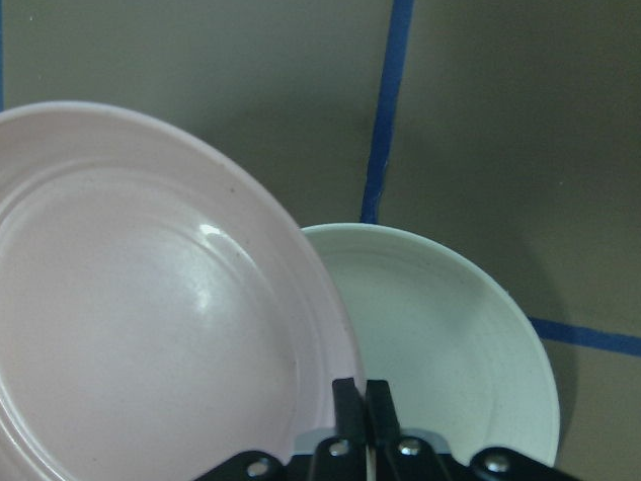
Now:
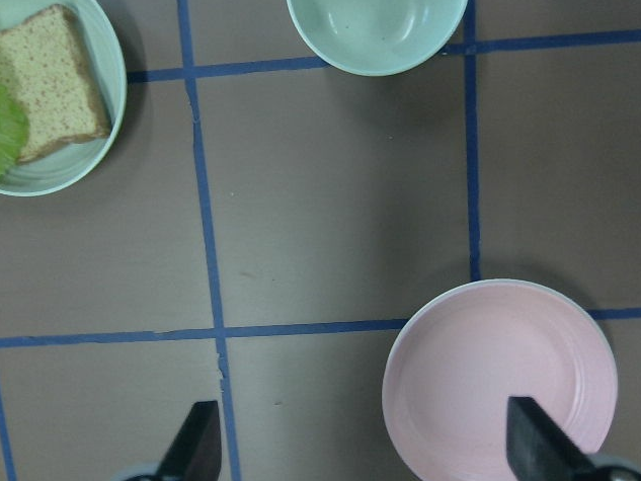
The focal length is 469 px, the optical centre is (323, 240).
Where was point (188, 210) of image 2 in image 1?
out of view
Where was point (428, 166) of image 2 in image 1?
[323, 15]
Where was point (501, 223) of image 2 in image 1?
[429, 137]
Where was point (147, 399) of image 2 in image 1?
out of view
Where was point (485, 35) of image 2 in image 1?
out of view
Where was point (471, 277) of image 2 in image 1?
[362, 222]
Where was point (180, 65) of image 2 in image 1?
out of view
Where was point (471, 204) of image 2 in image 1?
[383, 94]
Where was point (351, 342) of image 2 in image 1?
hidden
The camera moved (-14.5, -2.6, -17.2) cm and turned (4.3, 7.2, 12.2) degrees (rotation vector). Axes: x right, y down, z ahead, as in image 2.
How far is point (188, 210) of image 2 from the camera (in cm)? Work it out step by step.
Same point in image 1: out of view, so can't triangulate
Depth by eye ≈ 43.6 cm
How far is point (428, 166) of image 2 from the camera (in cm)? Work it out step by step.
Same point in image 1: (323, 15)
Lens distortion: small
Without the rotation = (323, 15) rotated by (-4.3, -7.2, -12.2) degrees = (222, 65)
Disparity in x = 222 - 428 = -206 px
Pixels from centre = 222 - 323 = -101 px
Depth = (focal length * move right - pixels from centre * move ahead) / disparity = (469 * (-14.5) - (-101) * (-17.2)) / (-206) = (-6800.5 - 1737.2) / (-206) = -8537.7 / (-206) = 41.4 cm
